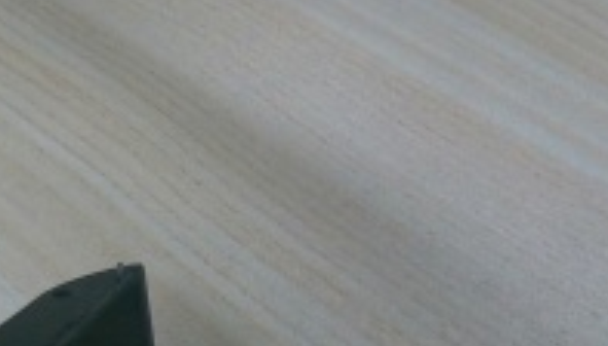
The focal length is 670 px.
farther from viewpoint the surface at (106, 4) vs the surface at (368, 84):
the surface at (106, 4)
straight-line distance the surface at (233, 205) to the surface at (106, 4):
5.7 cm
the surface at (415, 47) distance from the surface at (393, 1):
1.3 cm
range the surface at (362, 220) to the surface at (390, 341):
2.2 cm
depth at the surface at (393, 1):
13.9 cm
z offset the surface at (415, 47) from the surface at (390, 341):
3.2 cm
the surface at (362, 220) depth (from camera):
11.1 cm
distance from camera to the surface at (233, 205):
11.6 cm
